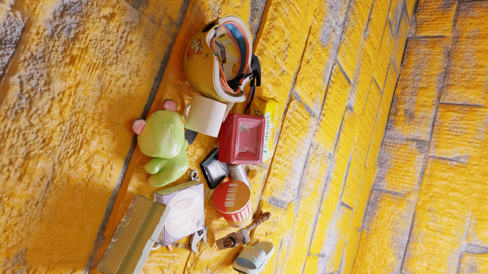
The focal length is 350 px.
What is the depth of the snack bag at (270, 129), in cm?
123.2
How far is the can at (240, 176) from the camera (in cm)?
119.1
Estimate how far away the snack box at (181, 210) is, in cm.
96.9
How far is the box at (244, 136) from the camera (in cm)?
109.1
